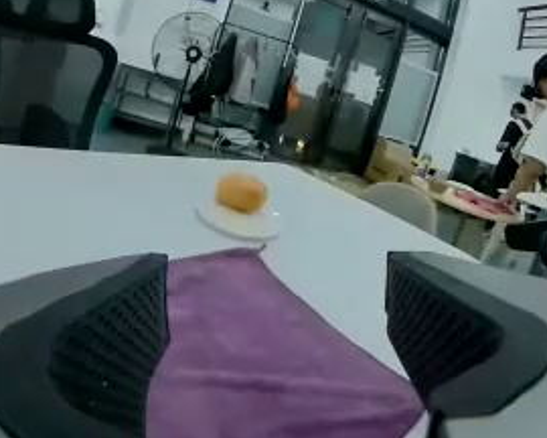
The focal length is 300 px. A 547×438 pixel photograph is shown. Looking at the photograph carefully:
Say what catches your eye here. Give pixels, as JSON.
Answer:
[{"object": "towel", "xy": [274, 396]}]

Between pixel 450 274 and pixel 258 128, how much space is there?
4.05 m

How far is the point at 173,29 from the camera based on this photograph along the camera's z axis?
108.59 inches

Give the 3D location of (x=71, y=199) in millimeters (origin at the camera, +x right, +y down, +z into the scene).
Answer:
(-296, -10, 419)

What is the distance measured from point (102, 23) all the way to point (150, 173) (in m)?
3.09

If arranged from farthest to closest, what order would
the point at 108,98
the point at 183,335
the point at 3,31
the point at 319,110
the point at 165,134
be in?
the point at 319,110 > the point at 165,134 > the point at 108,98 > the point at 3,31 > the point at 183,335

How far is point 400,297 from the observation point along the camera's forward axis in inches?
3.68

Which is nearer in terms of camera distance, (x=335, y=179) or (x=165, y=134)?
(x=165, y=134)

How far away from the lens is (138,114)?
3284 mm

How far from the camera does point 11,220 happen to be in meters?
0.33

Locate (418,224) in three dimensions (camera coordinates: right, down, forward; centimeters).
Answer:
(41.4, 3.3, 86.4)

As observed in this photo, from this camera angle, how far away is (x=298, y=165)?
4.22 m

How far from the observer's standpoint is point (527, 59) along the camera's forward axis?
3.64 metres

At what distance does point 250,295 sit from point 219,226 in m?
0.15

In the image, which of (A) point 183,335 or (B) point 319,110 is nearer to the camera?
(A) point 183,335

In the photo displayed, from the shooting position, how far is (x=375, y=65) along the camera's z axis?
153.34 inches

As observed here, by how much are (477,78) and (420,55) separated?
3.348ft

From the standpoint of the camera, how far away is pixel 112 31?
101.24 inches
